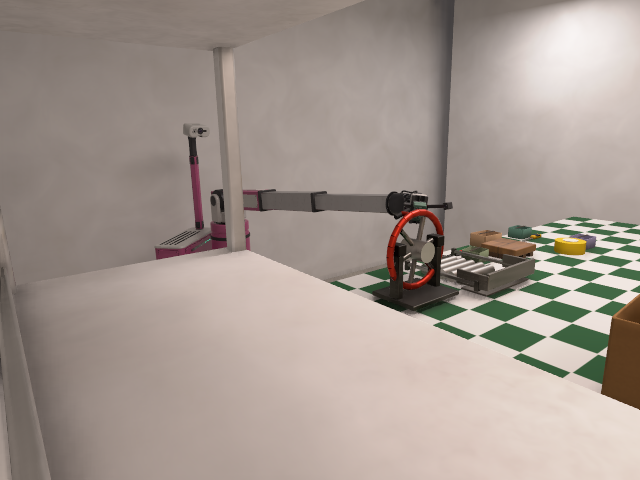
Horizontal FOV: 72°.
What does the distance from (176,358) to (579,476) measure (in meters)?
0.413

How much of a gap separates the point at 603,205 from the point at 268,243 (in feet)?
8.451

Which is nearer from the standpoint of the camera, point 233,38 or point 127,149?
point 233,38

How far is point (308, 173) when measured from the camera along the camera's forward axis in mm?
3652

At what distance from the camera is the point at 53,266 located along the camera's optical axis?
2.652 m

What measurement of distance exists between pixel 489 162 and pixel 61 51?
11.130 feet

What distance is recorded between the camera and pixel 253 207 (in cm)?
227.1

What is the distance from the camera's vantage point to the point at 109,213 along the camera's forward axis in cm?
278.7

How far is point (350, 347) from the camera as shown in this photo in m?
0.540

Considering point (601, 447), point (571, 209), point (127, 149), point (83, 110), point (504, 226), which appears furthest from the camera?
point (504, 226)

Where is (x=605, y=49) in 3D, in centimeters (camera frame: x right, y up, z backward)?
(204.4, 136.4, -316.1)

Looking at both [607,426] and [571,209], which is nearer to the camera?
[607,426]

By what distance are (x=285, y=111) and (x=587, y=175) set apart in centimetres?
237.3

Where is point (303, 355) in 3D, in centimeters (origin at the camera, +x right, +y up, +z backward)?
(-2.0, -13.7, -52.3)

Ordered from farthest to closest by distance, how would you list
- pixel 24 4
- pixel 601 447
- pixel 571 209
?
1. pixel 571 209
2. pixel 24 4
3. pixel 601 447

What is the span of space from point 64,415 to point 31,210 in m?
2.567

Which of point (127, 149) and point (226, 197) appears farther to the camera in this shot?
point (127, 149)

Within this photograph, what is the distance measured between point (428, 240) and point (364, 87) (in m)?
2.767

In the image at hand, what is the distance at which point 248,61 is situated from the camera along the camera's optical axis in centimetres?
316.6

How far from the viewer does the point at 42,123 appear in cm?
249.4

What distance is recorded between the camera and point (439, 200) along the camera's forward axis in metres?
4.742

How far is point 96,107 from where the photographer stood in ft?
8.665

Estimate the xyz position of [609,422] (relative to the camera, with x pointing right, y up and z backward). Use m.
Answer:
(0.257, -0.162, -0.392)
